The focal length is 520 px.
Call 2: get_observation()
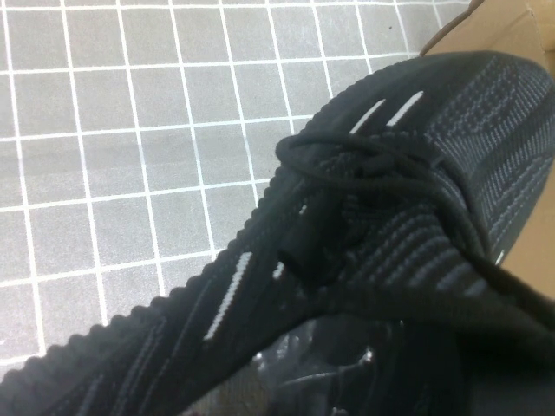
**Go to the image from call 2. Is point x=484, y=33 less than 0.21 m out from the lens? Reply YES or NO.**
NO.

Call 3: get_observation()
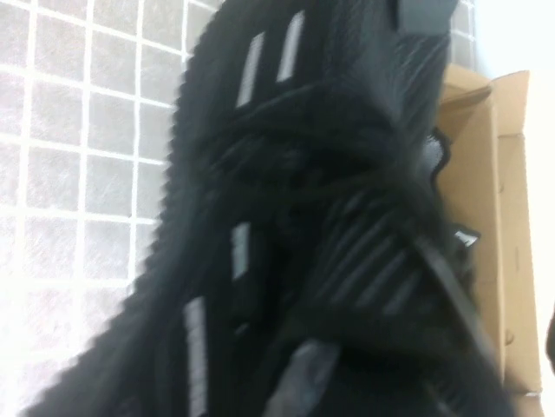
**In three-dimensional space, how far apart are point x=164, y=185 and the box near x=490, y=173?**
Roughly 0.298 m in a straight line.

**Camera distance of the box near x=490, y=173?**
I'd estimate 0.488 m.

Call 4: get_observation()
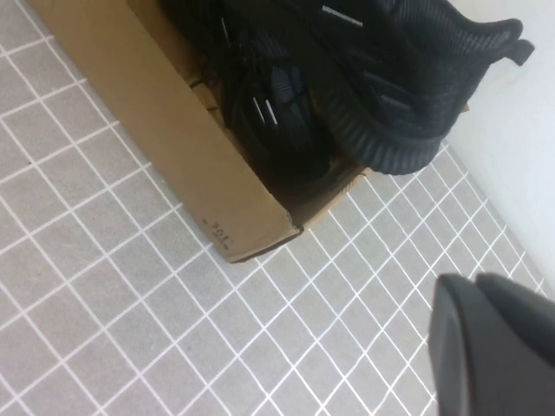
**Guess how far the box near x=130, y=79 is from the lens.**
Around 0.439 m.

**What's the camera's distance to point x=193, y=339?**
Depth: 0.468 m.

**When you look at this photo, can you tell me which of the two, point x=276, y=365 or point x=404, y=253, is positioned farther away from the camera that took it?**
I'd go with point x=404, y=253.

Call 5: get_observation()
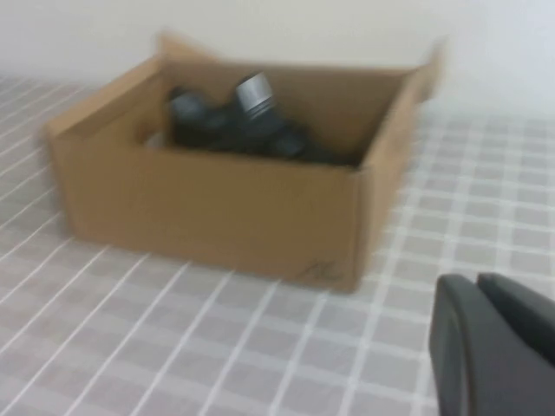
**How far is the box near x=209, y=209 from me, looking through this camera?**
0.475 m or so.

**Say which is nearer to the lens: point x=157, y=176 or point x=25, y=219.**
Point x=157, y=176 sits closer.

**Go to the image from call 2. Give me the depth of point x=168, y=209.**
Close to 0.376 m.

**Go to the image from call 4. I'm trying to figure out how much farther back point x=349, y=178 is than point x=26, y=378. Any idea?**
I'd say 0.073 m.

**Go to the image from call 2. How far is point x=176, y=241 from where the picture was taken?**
Close to 0.372 m.

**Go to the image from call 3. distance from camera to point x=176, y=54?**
Looks like 0.438 m.

